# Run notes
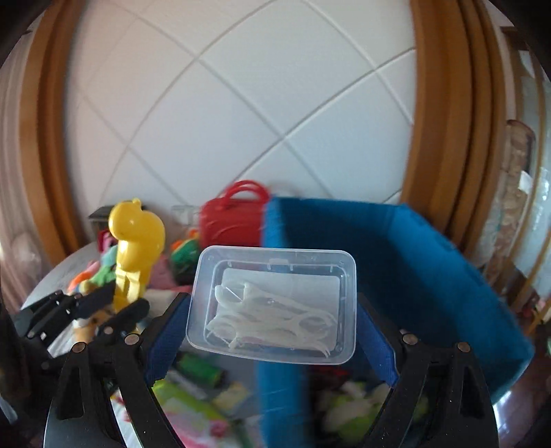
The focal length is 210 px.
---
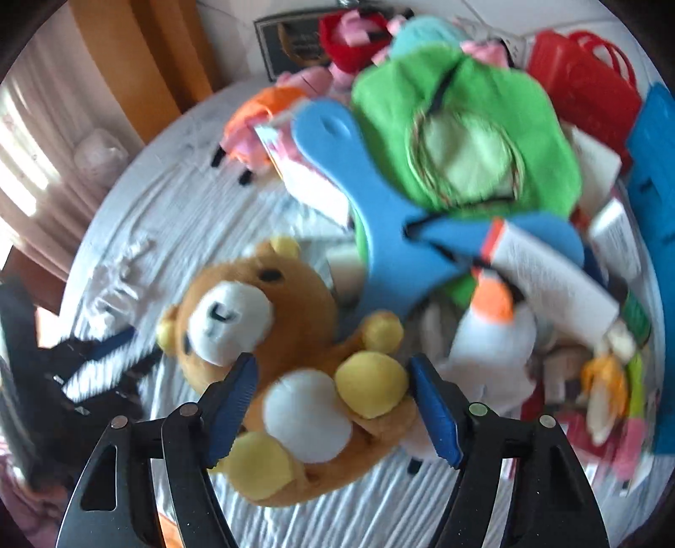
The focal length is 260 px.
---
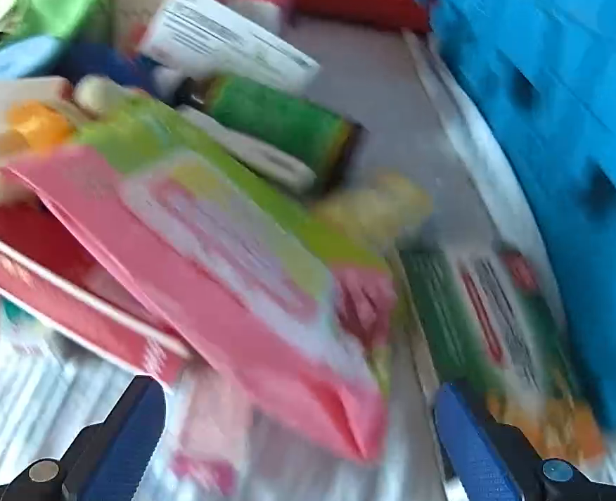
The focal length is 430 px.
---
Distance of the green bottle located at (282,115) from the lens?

The camera sees the green bottle located at (282,115) at a depth of 25.0 centimetres.

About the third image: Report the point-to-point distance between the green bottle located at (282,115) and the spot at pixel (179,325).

A string stretched from the green bottle located at (282,115) to the spot at pixel (179,325) would measure 16.5 centimetres.

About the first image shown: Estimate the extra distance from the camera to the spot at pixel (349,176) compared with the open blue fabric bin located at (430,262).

Behind the open blue fabric bin located at (430,262), at a greater camera distance, sits the spot at pixel (349,176), by 29.0 centimetres.

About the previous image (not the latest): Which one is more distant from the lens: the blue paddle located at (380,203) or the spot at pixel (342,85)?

Of the two, the blue paddle located at (380,203) and the spot at pixel (342,85), the farther is the spot at pixel (342,85).

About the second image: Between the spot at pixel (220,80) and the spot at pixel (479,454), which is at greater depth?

Of the spot at pixel (220,80) and the spot at pixel (479,454), the more distant from the viewpoint is the spot at pixel (220,80).

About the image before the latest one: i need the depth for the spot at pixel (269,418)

Looking through the camera, the spot at pixel (269,418) is about 11.1 centimetres away.

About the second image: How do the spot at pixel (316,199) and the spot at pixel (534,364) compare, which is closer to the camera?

Between the spot at pixel (534,364) and the spot at pixel (316,199), the nearer to the camera turns out to be the spot at pixel (534,364).

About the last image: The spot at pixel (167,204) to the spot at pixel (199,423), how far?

The distance of the spot at pixel (167,204) from the spot at pixel (199,423) is about 8.5 centimetres.

